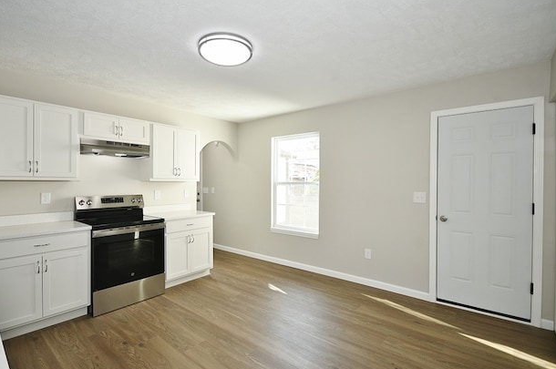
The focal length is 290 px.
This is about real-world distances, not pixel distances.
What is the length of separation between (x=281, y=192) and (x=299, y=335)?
2.67 metres

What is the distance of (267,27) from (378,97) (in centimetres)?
216

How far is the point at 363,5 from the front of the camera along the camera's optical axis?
73.1 inches

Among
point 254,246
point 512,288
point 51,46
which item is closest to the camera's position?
point 51,46

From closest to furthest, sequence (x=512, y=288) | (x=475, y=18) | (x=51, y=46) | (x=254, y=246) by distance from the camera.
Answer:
(x=475, y=18)
(x=51, y=46)
(x=512, y=288)
(x=254, y=246)

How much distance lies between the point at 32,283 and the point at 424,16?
3.86m

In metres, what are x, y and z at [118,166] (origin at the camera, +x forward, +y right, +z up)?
(3.78, -2.09, 0.24)

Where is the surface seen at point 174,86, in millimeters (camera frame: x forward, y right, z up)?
(3368, -1208, 1150)

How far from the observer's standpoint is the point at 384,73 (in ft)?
9.89

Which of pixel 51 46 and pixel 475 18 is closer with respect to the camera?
pixel 475 18

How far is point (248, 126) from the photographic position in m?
5.31

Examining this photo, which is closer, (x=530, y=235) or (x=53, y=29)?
(x=53, y=29)

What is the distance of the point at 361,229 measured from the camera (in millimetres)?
3964

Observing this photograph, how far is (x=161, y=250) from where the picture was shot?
3604 millimetres

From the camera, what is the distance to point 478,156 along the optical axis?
3.12 m

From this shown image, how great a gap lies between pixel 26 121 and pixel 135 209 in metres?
1.51

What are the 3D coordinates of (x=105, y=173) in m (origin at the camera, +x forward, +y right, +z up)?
(3.64, -2.18, 0.14)

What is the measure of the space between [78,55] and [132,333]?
8.41 feet

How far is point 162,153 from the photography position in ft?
12.9

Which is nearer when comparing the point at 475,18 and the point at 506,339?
the point at 475,18

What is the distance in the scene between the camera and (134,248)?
330cm

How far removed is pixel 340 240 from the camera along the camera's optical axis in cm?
417

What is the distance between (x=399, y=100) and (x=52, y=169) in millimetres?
3996
